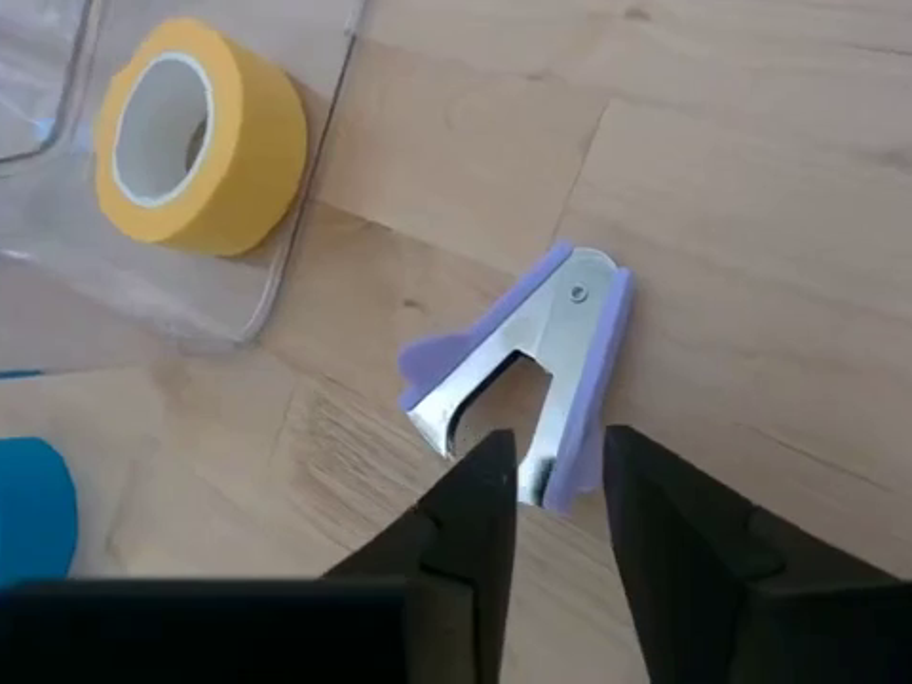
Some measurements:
Which direction and how far sideways to align the fingertips with the yellow tape? Reply in plain English.
=> It comes to 9.7 centimeters to the left.
In the camera on the hand, the yellow tape is how much up or down from the gripper center line? Reply in plain English.
=> I'd say 6.2 centimeters up.
Moving forward 20 centimeters along where it's aimed, does the hand stay short of the yellow tape?
=> No.
